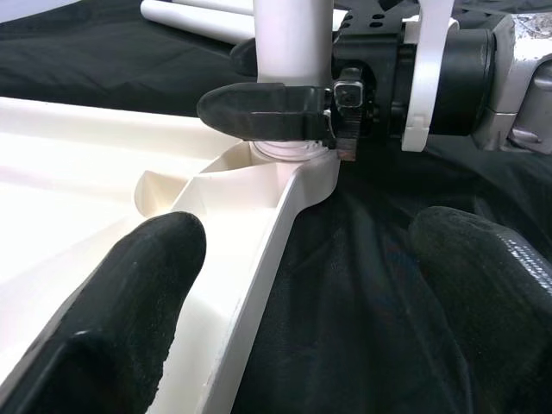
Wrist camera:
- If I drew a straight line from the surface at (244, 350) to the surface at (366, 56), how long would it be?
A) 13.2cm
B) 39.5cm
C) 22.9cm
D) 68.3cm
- A
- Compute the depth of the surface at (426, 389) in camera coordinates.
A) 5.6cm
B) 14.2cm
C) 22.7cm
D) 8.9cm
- B
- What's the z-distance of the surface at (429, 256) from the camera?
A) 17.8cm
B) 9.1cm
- B
